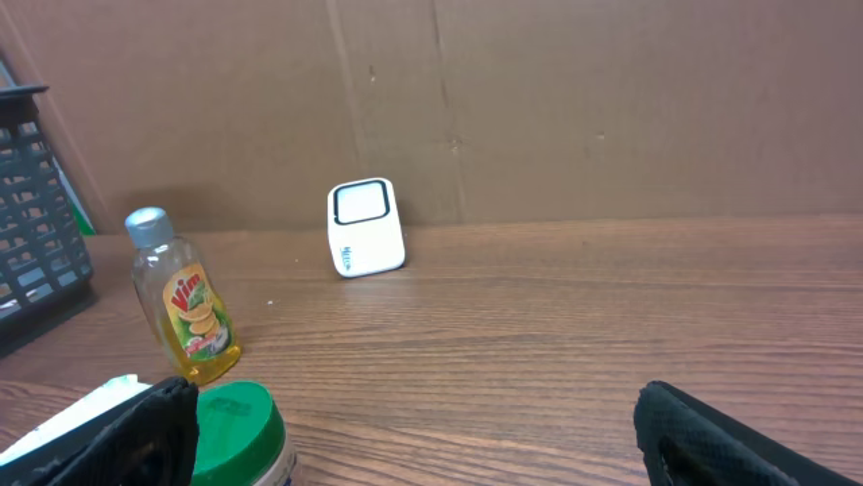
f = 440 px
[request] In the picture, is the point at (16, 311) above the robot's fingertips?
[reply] yes
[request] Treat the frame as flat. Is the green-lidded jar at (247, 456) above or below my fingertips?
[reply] below
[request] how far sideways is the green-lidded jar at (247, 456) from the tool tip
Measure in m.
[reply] left by 0.094
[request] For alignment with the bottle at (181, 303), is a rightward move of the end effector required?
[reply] no
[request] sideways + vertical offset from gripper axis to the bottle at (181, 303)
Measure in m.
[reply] left by 0.216 / down by 0.135
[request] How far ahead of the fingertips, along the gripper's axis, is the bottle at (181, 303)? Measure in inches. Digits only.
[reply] 9.8
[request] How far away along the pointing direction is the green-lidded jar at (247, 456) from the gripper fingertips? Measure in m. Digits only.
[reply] 0.086
